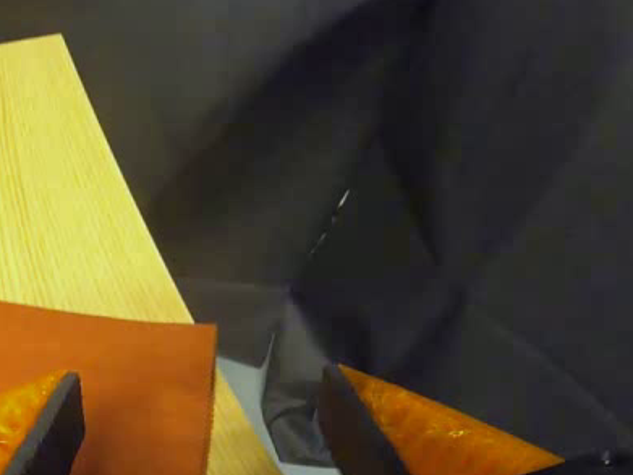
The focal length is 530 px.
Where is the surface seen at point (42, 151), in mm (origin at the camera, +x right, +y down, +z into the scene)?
(-146, -49, 250)

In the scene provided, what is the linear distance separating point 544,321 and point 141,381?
0.38 meters

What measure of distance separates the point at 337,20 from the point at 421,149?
17.4 centimetres

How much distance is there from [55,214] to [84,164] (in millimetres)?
41

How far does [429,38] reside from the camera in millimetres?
483

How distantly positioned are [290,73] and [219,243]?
29.2 centimetres

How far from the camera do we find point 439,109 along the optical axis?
500mm

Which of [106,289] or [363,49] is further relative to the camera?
[363,49]

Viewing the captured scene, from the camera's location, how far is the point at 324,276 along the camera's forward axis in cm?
73.0

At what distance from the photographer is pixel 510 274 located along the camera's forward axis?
1.542 feet

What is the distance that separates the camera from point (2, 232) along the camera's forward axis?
8.23 inches

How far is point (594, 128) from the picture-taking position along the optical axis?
0.36 m

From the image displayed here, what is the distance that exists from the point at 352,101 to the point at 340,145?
0.232 feet

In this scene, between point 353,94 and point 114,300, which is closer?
point 114,300

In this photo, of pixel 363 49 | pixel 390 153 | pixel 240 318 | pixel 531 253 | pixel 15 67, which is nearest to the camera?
pixel 15 67

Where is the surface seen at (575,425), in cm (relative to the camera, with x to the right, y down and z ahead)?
(25.6, 21.2, 43.1)

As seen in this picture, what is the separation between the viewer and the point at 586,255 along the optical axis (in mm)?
398

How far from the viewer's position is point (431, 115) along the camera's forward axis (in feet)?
1.68

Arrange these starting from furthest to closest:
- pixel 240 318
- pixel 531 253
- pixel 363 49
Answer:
pixel 240 318
pixel 363 49
pixel 531 253

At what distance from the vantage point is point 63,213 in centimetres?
22.5

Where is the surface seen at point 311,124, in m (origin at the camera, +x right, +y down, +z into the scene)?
(-0.003, -0.142, 0.570)

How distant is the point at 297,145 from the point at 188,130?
134mm

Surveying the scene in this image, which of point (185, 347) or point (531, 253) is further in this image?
point (531, 253)
